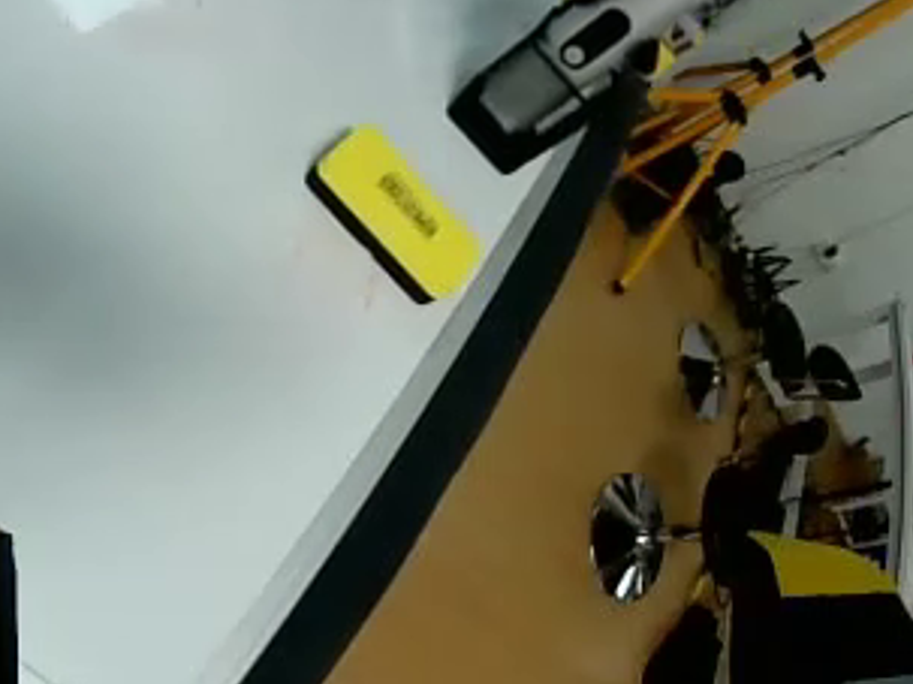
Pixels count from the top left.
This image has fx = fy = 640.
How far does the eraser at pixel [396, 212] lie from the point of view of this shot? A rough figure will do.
37 cm.
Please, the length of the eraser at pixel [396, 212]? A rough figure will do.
11 cm.
